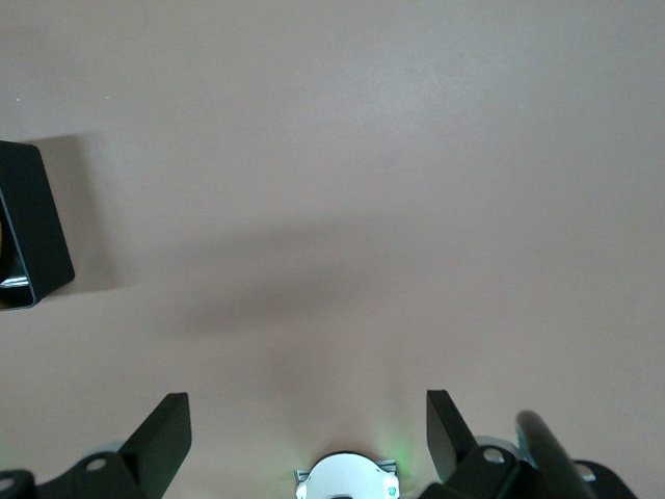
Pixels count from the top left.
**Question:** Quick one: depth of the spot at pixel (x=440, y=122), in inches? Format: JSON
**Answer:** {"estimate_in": 22.9}

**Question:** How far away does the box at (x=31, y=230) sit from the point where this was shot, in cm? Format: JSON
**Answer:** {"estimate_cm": 56.9}

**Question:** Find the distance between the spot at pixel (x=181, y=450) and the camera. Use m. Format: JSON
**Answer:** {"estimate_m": 0.141}

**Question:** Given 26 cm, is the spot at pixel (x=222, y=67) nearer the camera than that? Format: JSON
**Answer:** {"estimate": false}

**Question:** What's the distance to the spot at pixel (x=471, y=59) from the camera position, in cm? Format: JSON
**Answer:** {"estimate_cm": 56.1}

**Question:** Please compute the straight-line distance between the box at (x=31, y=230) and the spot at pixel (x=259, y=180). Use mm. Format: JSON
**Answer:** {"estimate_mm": 330}

